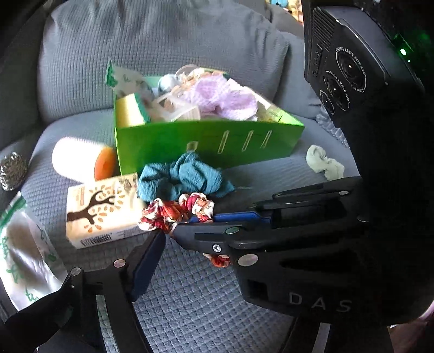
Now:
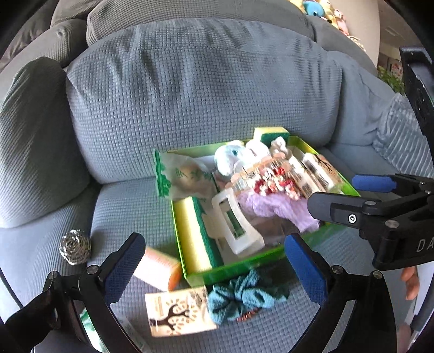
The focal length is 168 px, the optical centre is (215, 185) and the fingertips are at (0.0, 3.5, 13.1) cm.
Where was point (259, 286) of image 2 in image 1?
[198, 160]
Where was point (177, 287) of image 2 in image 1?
[105, 178]
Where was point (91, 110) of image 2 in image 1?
[62, 38]
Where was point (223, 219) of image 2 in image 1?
[161, 109]
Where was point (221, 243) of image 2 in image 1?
[157, 120]
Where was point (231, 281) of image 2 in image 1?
[166, 163]
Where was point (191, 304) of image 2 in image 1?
[118, 189]
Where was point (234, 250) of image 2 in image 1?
[169, 120]
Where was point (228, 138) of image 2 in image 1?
[172, 72]
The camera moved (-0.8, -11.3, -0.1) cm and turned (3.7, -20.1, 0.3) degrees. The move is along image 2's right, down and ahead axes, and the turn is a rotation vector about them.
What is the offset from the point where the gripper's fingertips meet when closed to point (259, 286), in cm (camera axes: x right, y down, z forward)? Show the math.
Match in image 1: (198, 160)
Lens distortion: too large to triangulate
Depth by eye ≈ 14.8 cm
Right of the camera ≈ 4.6 cm
Down from the camera ≈ 10.5 cm
Offset = (right, down, depth) − fingertips = (4.6, 10.5, 14.8) − (0.0, 3.5, 13.1) = (4.6, 7.0, 1.7) cm
Between the fingers? no
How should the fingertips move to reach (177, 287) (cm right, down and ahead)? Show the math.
Match in image 1: (105, 178)
Lens distortion: too large to triangulate
Depth by eye ≈ 16.2 cm
Right of the camera ≈ -4.3 cm
Down from the camera ≈ 11.7 cm
Offset = (right, down, depth) − fingertips = (-4.3, 11.7, 16.2) − (0.0, 3.5, 13.1) = (-4.3, 8.2, 3.1) cm
Between the fingers? no
